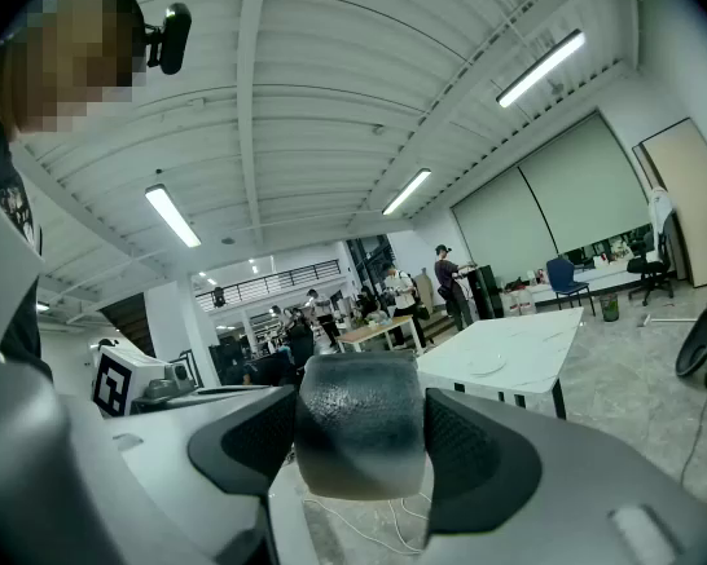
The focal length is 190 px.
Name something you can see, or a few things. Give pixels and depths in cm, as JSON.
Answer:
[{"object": "plate", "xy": [484, 362], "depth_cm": 64.3}]

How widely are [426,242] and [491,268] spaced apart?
180.1 cm

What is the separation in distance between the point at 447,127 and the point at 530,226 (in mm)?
2322

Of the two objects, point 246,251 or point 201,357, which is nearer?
point 201,357

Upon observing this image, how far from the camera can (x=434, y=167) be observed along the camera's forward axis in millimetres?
2972

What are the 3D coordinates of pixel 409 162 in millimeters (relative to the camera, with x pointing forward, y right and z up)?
(2527, 785, 1740)

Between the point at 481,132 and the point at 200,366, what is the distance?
5.796 meters

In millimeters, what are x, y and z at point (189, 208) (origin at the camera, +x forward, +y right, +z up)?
(1988, -2031, 937)

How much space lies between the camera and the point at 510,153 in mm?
2477

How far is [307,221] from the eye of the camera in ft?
11.777

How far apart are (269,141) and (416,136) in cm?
170.9

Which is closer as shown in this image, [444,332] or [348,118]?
[348,118]

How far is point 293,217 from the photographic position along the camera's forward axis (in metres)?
3.271

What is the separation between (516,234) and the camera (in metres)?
3.026

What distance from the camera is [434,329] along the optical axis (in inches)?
153.04

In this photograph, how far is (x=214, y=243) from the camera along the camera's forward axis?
3.001m

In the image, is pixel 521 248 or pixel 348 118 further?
pixel 521 248

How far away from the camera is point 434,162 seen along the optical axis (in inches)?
111.00
